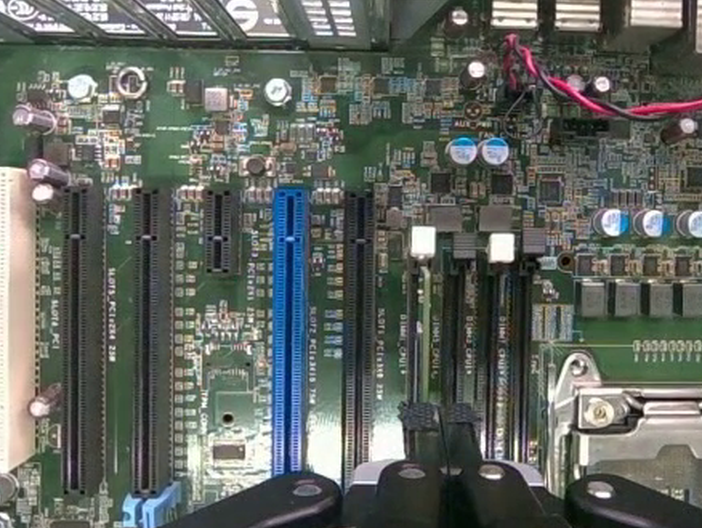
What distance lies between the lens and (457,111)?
187 millimetres

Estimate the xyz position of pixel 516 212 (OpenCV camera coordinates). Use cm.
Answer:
(5.1, -1.6, 18.9)

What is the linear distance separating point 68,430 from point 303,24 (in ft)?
0.443

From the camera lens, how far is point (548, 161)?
0.187m

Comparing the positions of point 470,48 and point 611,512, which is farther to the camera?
point 470,48

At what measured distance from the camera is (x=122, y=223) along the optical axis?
0.642 ft

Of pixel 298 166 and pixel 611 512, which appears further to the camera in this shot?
pixel 298 166

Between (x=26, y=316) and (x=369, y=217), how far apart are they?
4.10 inches

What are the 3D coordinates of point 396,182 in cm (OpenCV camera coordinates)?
(1.4, -2.5, 19.0)

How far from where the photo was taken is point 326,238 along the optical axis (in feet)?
0.631

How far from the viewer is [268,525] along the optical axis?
0.305ft

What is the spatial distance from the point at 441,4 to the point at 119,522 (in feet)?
0.602

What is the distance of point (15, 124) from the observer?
185 mm

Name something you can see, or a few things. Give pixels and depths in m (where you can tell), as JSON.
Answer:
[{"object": "red cable", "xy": [656, 108]}, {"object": "processor socket", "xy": [672, 427], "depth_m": 0.183}]

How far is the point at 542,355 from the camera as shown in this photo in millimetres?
191

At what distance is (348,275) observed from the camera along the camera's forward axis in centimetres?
19.0

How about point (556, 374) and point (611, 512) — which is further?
point (556, 374)

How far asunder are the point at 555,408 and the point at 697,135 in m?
0.095
